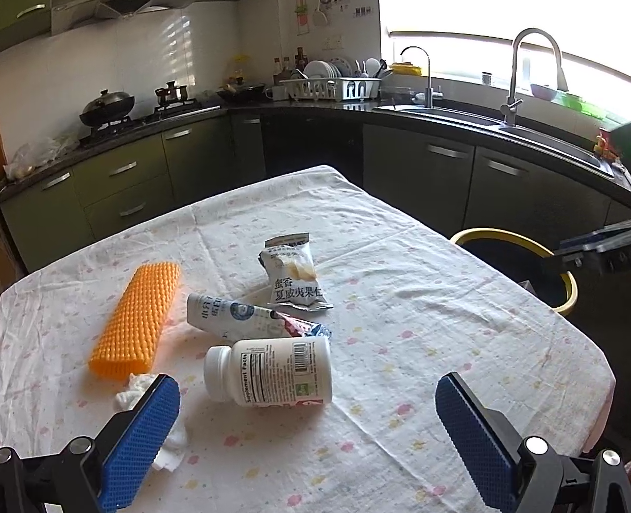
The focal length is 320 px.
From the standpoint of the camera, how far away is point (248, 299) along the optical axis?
1.001ft

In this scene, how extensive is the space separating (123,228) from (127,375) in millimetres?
1418

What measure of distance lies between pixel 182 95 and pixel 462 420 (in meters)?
1.928

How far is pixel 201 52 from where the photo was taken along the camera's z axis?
67.62 inches

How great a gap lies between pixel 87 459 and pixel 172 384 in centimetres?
4.9

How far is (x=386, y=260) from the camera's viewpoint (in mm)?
357

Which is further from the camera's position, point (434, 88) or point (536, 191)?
point (434, 88)

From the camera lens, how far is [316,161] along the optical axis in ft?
4.094

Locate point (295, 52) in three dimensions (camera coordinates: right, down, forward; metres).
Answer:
(-0.106, -1.268, 1.669)

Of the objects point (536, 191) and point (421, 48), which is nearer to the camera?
point (536, 191)

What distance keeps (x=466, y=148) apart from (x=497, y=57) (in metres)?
0.742

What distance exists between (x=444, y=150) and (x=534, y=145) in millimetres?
266

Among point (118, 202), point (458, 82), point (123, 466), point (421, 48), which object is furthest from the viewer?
point (118, 202)

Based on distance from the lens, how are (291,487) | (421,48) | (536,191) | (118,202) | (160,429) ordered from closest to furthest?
(160,429), (291,487), (536,191), (421,48), (118,202)

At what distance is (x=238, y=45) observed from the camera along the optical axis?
73.67 inches

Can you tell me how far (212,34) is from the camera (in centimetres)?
171.0

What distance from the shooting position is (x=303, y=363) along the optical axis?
184mm

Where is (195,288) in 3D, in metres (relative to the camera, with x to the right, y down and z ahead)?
(-0.129, 0.033, 0.323)

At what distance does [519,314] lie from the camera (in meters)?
0.270

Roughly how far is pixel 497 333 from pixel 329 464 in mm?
192

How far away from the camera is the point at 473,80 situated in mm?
1155

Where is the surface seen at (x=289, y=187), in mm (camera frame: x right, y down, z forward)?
(-44, -117, 527)

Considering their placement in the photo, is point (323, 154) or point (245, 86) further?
point (245, 86)
